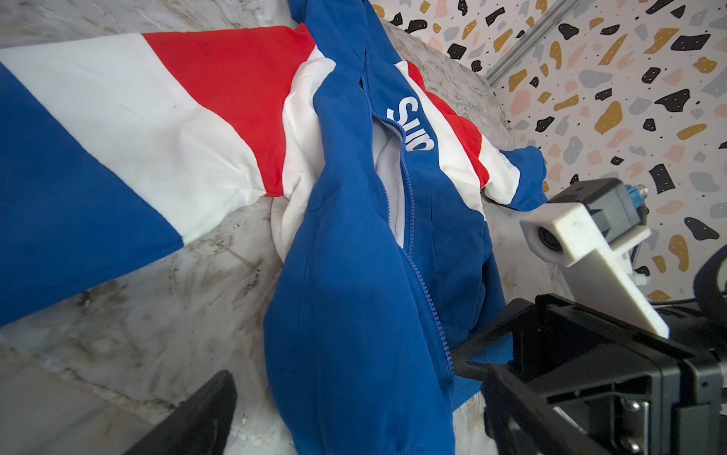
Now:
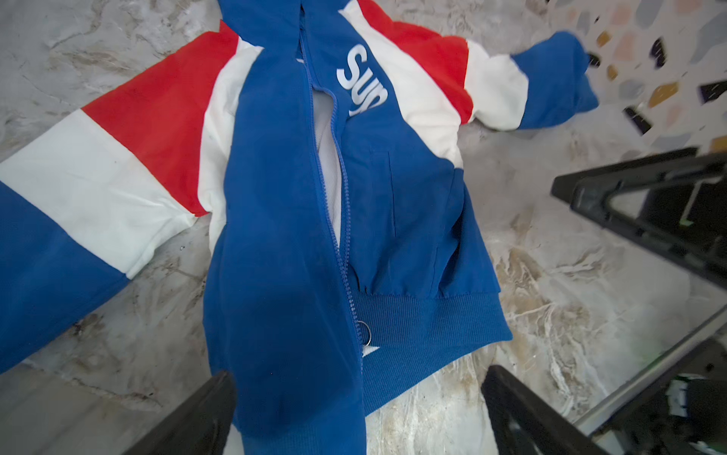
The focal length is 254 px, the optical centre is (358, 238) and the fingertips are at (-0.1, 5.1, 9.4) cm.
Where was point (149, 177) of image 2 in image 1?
[237, 138]
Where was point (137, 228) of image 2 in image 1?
[213, 188]
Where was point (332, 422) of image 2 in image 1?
[434, 450]
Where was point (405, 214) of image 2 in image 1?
[448, 250]
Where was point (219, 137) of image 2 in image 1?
[296, 125]
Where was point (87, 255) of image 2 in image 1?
[137, 202]
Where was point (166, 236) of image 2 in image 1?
[233, 208]
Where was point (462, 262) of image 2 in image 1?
[489, 304]
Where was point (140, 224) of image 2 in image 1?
[215, 185]
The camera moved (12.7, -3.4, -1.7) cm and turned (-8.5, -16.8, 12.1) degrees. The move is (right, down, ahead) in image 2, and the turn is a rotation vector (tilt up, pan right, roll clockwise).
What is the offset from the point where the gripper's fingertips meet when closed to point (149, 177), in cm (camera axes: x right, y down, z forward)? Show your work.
Match in image 1: (237, 138)
Lens distortion: small
Corrected for the turn = (237, 138) rotated by (8.5, 16.8, -12.1) degrees = (294, 124)
Disparity in x = 294 − 149 = 145 px
Pixels from centre = 294 − 358 = -64 px
Depth = (focal length × move right − pixels from centre × move ahead) / disparity = (254 × 12.7 − (-64) × (-1.7)) / 145 = (3225.8 − 108.8) / 145 = 3117 / 145 = 21.5 cm
Right of the camera ≈ -17.7 cm
Down from the camera ≈ -4.9 cm
From the fingertips = (right, down, depth) − fingertips = (-17.7, -4.9, 21.5) − (-0.1, 5.1, 9.4) = (-17.6, -10.0, 12.1) cm
If I closed now, would that point be between the fingertips? no
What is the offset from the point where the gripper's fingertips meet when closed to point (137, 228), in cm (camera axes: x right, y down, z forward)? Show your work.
Match in image 1: (213, 188)
Lens distortion: small
Corrected for the turn = (213, 188) rotated by (8.5, 16.8, -12.1) degrees = (287, 178)
Disparity in x = 287 − 137 = 150 px
Pixels from centre = 287 − 358 = -71 px
Depth = (focal length × move right − pixels from centre × move ahead) / disparity = (254 × 12.7 − (-71) × (-1.7)) / 150 = (3225.8 − 120.7) / 150 = 3105.1 / 150 = 20.7 cm
Right of the camera = (x − centre x) × depth / focal length = (137 − 358) × 20.7 / 254 = -18.0 cm
Down from the camera = (y − centre y) × depth / focal length = (228 − 238) × 20.7 / 254 = -0.8 cm
From the fingertips = (right, down, depth) − fingertips = (-18.0, -0.8, 20.7) − (-0.1, 5.1, 9.4) = (-17.9, -5.9, 11.3) cm
If I closed now, would that point be between the fingertips? no
